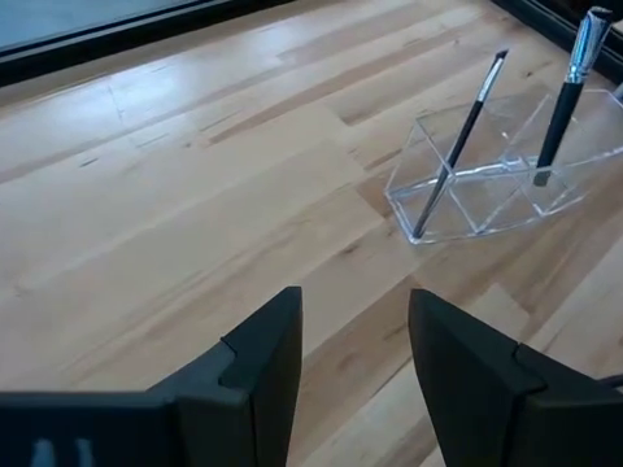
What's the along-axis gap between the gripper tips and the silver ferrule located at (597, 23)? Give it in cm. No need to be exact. 18 centimeters
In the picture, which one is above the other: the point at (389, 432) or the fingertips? the fingertips
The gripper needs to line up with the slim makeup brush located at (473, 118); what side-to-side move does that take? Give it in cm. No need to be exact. 9 centimeters right
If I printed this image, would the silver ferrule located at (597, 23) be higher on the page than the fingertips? yes
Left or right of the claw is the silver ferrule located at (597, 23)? right
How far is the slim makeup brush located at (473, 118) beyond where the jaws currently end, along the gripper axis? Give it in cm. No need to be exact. 21 centimeters
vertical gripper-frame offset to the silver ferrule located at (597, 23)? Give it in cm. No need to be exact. 9 centimeters up
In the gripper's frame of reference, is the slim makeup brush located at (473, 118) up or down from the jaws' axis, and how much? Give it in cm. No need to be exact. 3 centimeters up
